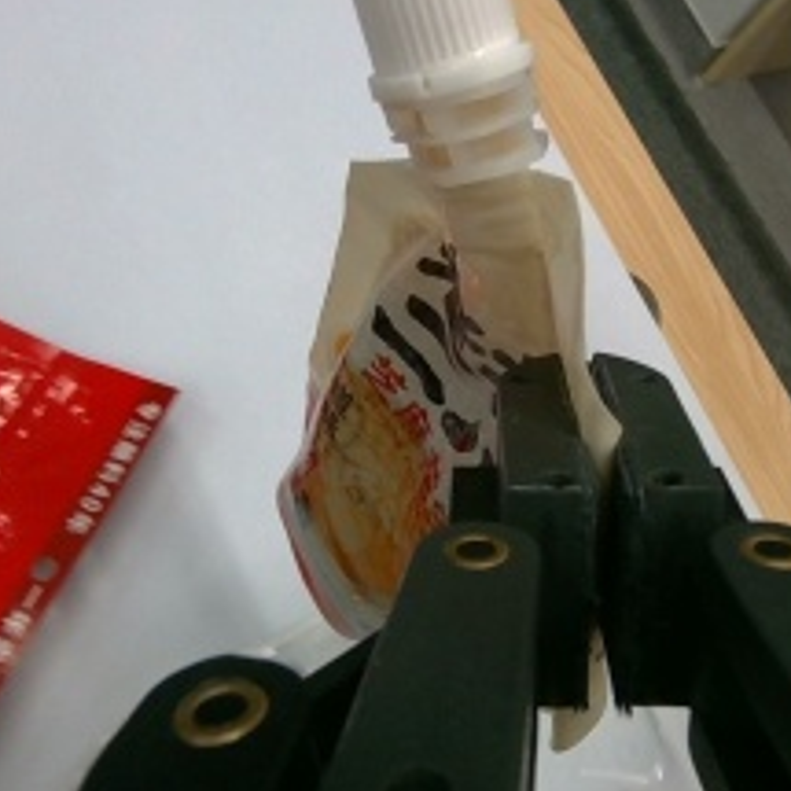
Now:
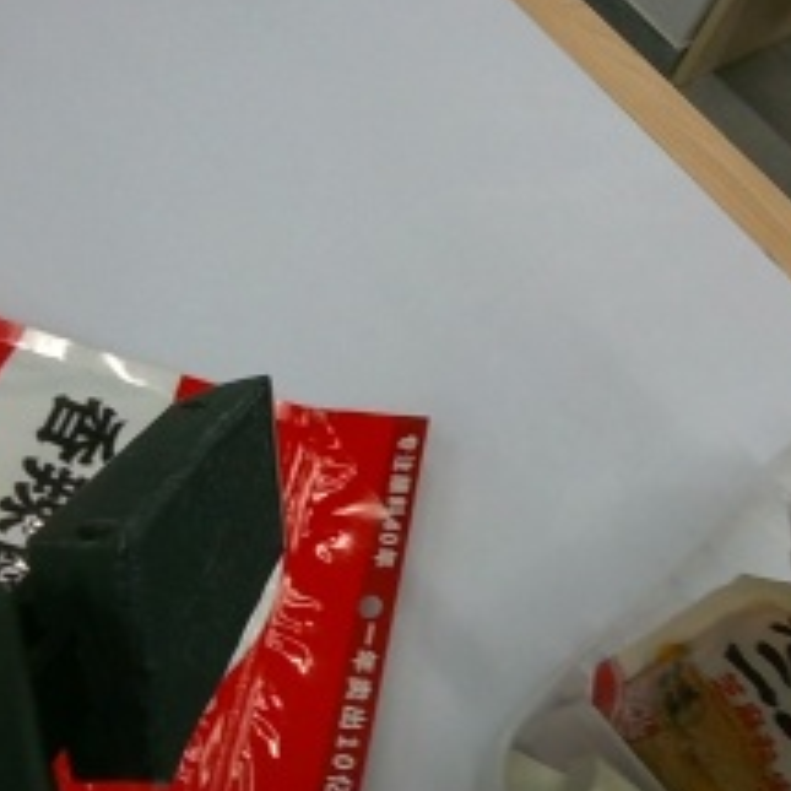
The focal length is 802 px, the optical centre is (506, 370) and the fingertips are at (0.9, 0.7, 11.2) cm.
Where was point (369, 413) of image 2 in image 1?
[121, 371]
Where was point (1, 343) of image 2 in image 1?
out of view
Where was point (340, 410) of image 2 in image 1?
[91, 359]
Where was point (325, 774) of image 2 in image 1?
out of view
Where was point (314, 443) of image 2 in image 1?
[49, 385]
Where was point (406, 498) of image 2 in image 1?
[125, 467]
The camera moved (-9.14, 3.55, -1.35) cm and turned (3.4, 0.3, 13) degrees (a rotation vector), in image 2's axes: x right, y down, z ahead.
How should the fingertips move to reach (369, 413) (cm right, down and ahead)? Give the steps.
Same point in image 1: (121, 371)
Lens distortion: small
Without the rotation = (121, 371) rotated by (-3.4, -0.3, -13) degrees = (129, 506)
Parallax in x = 129 − 369 = -240 px
Pixels from centre = 129 − 506 = -377 px
Depth = (focal length × move right − pixels from centre × move ahead) ÷ parallax = (802 × (-9.14) − (-377) × (-1.35)) ÷ (-240) = (-7330.28 − 508.95) ÷ (-240) = -7839.23 ÷ (-240) = 32.7 cm
Right of the camera = (x − centre x) × depth ÷ focal length = (369 − 506) × 32.7 ÷ 802 = -5.6 cm
Down from the camera = (y − centre y) × depth ÷ focal length = (413 − 370) × 32.7 ÷ 802 = 1.8 cm
Offset = (right, down, depth) − fingertips = (-5.6, 1.8, 32.7) − (0.9, 0.7, 11.2) = (-6.5, 1.1, 21.5) cm
Between the fingers? no
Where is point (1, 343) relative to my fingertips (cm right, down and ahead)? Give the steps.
Same point in image 1: out of view, so can't triangulate
Estimated depth ≈ 28.9 cm
Right of the camera = (x − centre x) × depth ÷ focal length = (1 − 506) × 28.9 ÷ 802 = -18.2 cm
Down from the camera = (y − centre y) × depth ÷ focal length = (343 − 370) × 28.9 ÷ 802 = -1.0 cm
Offset = (right, down, depth) − fingertips = (-18.2, -1.0, 28.9) − (0.9, 0.7, 11.2) = (-19.1, -1.7, 17.7) cm
Between the fingers? no
